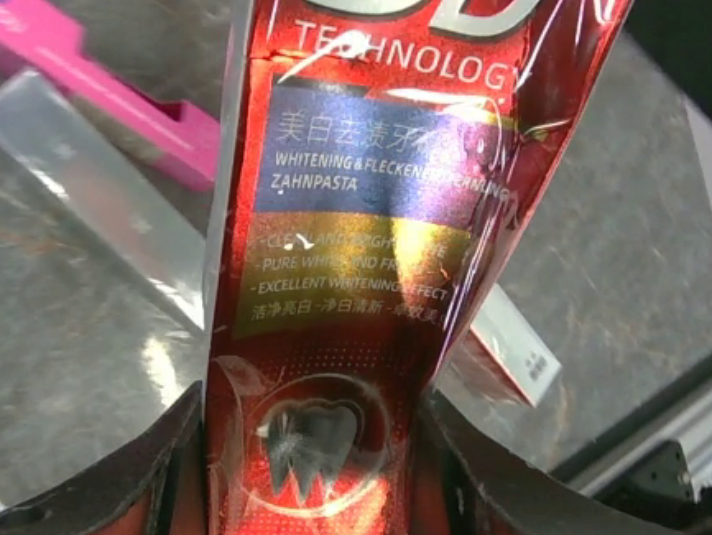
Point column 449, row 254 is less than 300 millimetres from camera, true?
Yes.
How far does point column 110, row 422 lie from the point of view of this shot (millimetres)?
355
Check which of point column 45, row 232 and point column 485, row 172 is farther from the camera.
point column 45, row 232
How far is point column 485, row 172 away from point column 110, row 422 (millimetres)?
309
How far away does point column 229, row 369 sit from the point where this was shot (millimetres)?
115
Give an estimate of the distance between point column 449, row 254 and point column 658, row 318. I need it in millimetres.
586
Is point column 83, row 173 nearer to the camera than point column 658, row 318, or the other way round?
point column 83, row 173
